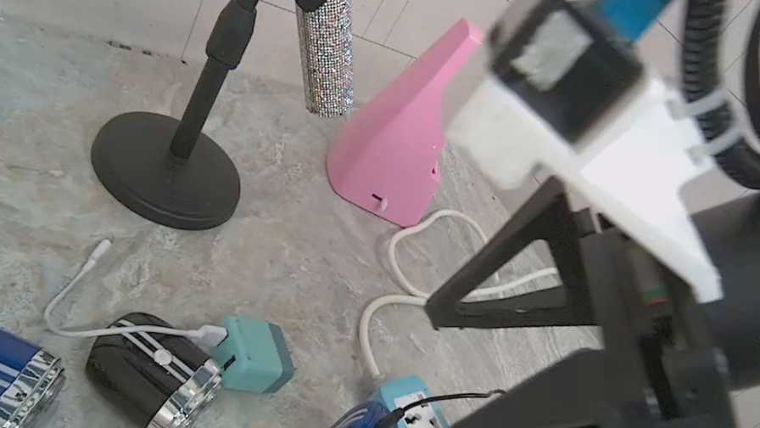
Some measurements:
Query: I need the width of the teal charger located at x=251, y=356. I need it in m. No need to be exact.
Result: 0.05 metres
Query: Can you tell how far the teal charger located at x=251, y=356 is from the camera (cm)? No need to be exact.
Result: 36 centimetres
